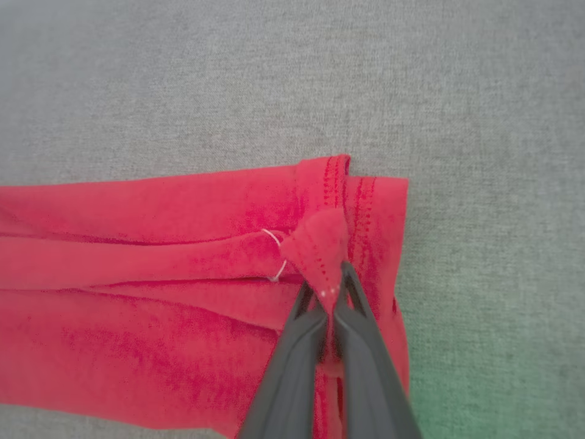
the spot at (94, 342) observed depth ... 0.14 m
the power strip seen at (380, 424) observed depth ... not in frame
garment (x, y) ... (117, 263)
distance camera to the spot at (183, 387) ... 0.12 m
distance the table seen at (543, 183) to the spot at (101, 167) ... 0.22 m
